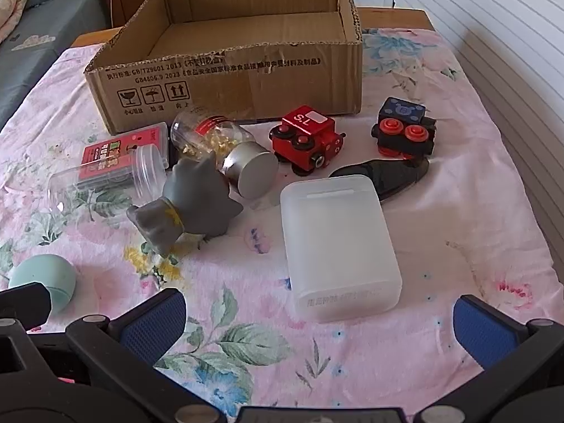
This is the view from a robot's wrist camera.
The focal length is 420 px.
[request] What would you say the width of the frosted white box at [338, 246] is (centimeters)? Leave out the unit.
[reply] 6
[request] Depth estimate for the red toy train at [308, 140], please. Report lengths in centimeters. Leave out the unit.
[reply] 32
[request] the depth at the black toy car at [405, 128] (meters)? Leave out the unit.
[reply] 0.34
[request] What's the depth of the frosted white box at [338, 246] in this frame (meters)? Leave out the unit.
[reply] 0.24
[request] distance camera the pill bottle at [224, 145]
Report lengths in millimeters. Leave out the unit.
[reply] 301
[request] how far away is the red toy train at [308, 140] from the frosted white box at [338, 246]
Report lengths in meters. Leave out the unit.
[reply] 0.11
